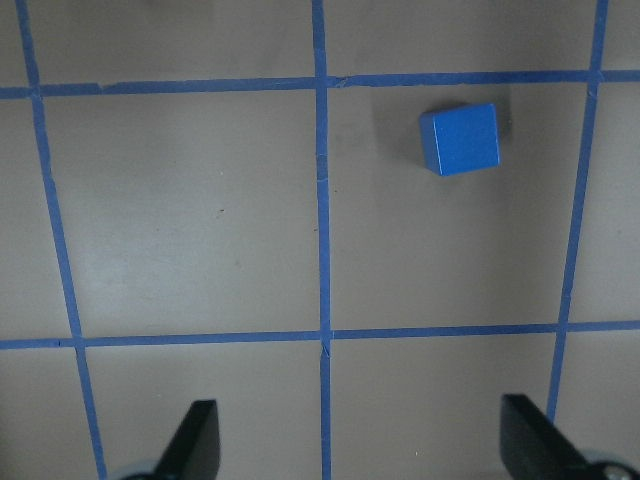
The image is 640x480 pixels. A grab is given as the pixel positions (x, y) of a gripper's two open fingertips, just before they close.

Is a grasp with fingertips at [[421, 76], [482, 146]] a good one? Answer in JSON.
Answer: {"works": false, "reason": "finger_hits_object"}

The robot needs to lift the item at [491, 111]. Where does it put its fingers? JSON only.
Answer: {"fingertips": [[430, 178], [482, 95]]}

